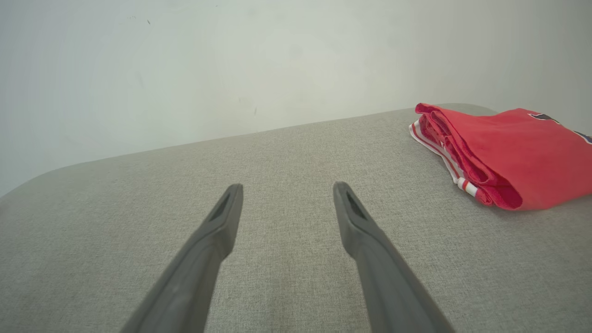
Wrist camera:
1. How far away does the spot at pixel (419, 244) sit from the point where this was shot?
19.0 cm
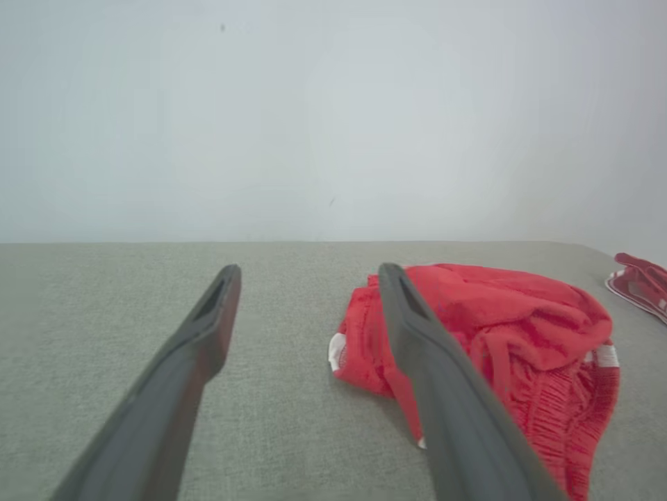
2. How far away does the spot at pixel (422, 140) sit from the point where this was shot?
61.0 cm
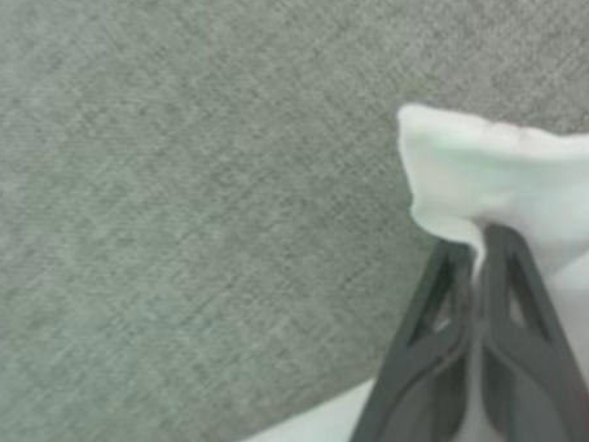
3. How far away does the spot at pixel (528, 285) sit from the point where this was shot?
8.5 cm
